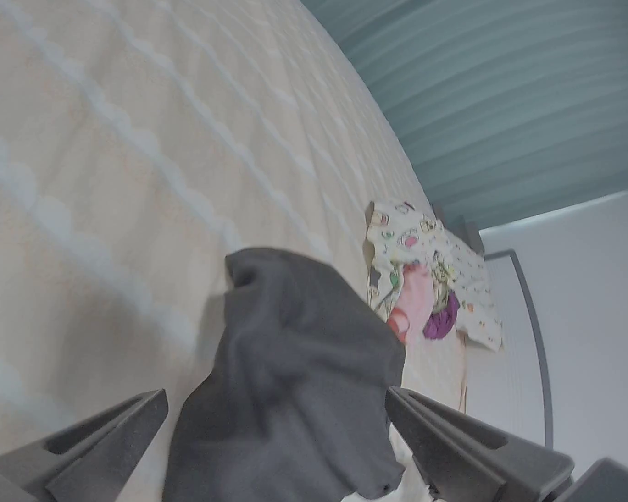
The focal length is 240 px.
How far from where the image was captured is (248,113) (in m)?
0.227

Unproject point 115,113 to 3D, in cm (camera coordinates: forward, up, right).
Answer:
(11.4, 9.7, -12.6)

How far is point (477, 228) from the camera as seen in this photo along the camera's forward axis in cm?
172.1

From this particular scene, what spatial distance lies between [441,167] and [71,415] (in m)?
1.875

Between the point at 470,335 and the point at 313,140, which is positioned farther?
the point at 470,335

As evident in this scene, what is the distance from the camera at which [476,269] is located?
130.8cm

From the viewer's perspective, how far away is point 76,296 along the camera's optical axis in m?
0.079

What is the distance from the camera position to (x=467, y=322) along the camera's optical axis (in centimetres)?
100.1

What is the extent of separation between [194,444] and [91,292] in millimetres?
99

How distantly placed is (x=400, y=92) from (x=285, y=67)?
1.266 m

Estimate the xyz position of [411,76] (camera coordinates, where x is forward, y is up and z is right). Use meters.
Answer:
(1.189, 0.999, 0.586)

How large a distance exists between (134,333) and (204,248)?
7.0cm

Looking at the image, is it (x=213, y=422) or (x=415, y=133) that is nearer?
(x=213, y=422)

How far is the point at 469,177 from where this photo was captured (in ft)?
4.944

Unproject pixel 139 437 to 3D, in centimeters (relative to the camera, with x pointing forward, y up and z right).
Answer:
(5.3, -6.5, -5.9)

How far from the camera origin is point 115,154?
111 millimetres

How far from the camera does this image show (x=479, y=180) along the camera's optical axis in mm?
1502

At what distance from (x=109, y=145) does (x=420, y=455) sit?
216 mm

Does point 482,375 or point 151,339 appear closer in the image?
point 151,339

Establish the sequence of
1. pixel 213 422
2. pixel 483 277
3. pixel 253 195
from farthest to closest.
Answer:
1. pixel 483 277
2. pixel 253 195
3. pixel 213 422

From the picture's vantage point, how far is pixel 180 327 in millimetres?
120

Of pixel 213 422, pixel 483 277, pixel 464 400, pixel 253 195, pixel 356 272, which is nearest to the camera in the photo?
pixel 213 422

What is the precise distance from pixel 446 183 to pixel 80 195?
1.890 meters
